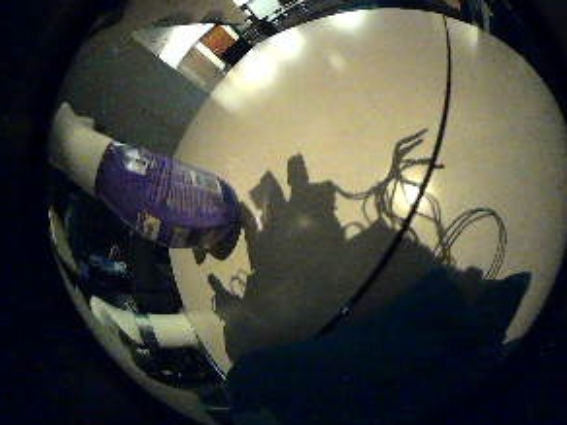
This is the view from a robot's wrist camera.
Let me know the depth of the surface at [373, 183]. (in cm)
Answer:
8.4 centimetres
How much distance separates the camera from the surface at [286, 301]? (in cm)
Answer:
11.2 centimetres
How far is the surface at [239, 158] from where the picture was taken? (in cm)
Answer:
19.0 centimetres
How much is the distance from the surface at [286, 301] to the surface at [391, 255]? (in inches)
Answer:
3.4 inches
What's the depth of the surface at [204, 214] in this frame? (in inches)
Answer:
4.9 inches
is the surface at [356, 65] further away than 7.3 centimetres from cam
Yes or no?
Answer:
yes
